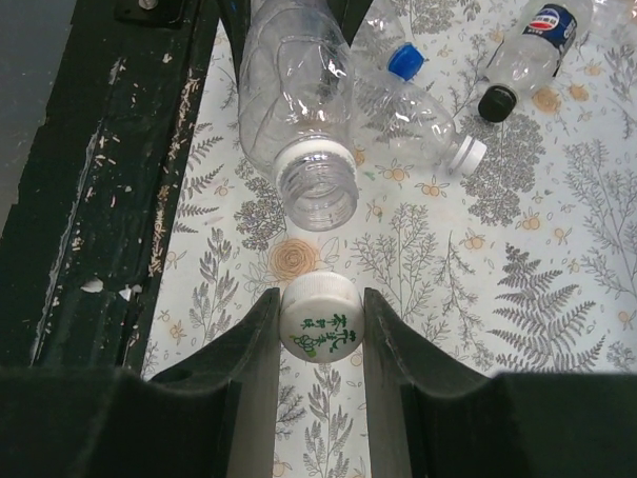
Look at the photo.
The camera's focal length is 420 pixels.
Prompt: Suppose we store range-from-camera for the white cap at [322, 310] and the bottle at [523, 64]. Which gets the maximum of the two ranges, the white cap at [322, 310] or the bottle at [523, 64]?
Response: the bottle

Prompt: Would the bottle at [523, 64] mostly fit inside a crop of the image's right half?
Response: yes

Prompt: Placing cropped thumbnails of the white cap at [322, 310] and the bottle at [523, 64] side by side in their original left-to-right order, which would be at the right end, the white cap at [322, 310] or the bottle at [523, 64]?
Response: the bottle

Prompt: In standard image coordinates, where y grows downward, which of the blue cap at [406, 61] or the white cap at [322, 310] has the smaller y value?
Response: the blue cap

